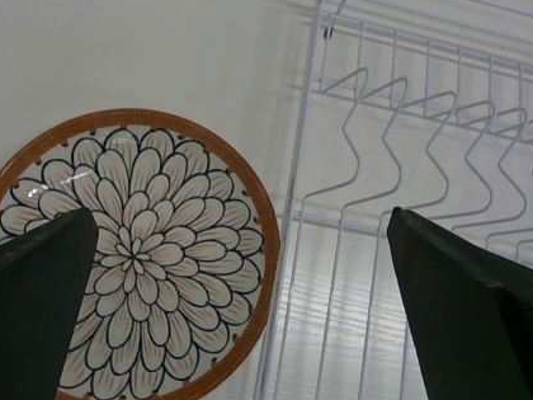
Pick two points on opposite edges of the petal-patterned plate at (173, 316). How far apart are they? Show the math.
Actual size ≈ 20.4 cm
Edge pixels: (60, 125), (210, 389)
Size in the image = √((210 − 60)² + (389 − 125)²) = 304 px
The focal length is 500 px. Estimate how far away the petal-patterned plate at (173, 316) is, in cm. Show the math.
Distance = focal length × actual size / size in the image = 500 × 20.4 / 304 = 33.6 cm
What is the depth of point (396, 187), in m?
0.415
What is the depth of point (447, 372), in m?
0.104
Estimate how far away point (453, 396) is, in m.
0.101
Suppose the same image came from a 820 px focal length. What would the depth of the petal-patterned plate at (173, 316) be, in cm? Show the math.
Distance = focal length × actual size / size in the image = 820 × 20.4 / 304 = 55.0 cm
